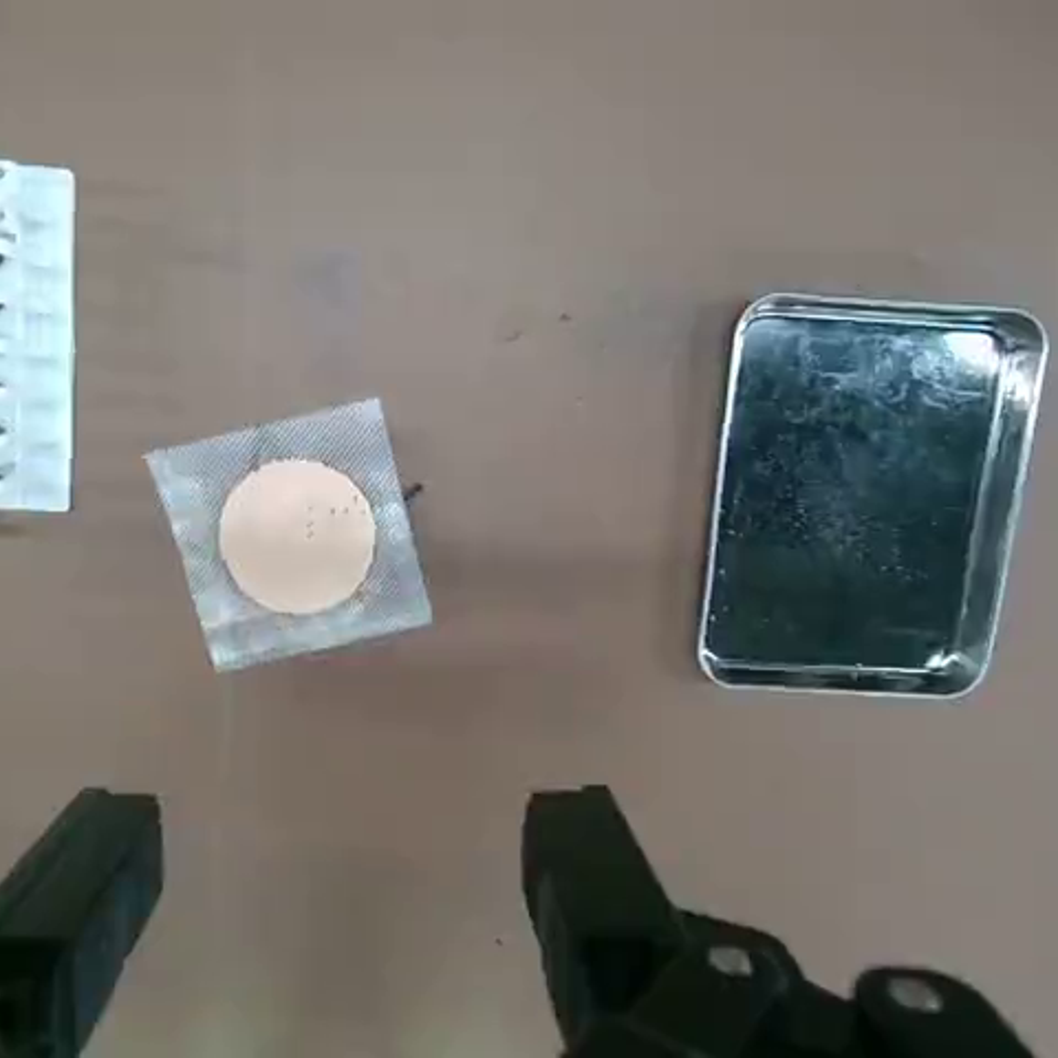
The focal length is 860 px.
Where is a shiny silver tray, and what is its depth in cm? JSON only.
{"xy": [878, 417], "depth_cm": 57.0}
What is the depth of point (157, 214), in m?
0.543
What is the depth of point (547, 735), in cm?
60.7
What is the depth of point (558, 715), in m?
0.605
